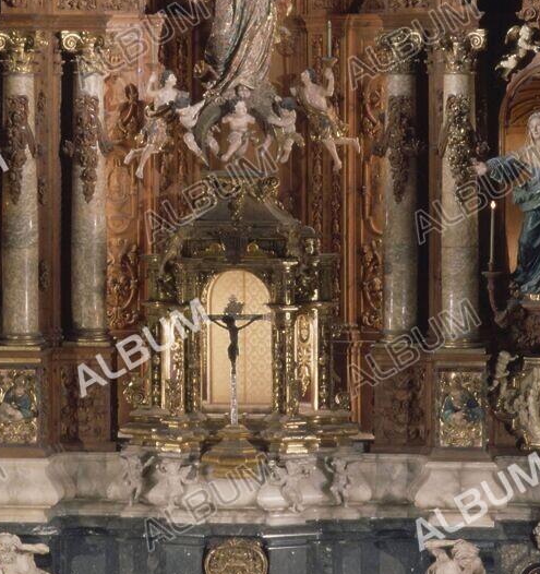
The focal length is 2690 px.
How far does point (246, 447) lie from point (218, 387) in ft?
4.45

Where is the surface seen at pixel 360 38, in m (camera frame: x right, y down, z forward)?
(1.13, -3.08, 33.45)

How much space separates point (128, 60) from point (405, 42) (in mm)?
3516

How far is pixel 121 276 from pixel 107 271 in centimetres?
39

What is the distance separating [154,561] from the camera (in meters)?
32.4

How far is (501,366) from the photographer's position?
32524mm

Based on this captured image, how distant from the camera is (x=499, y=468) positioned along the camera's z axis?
1276 inches

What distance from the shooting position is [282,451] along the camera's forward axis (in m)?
32.3

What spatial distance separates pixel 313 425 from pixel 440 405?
5.04ft

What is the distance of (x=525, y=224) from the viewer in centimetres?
3254

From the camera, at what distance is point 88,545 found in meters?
32.6

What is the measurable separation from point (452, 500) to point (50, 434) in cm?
494

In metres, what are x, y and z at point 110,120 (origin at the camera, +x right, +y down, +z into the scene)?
(-1.97, -2.06, 33.29)

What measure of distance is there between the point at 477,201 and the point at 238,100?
313 cm

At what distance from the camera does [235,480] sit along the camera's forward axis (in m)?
32.2

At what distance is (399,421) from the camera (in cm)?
3274

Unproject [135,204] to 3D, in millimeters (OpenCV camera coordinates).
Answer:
(-1670, -1025, 33519)

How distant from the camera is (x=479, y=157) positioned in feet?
107
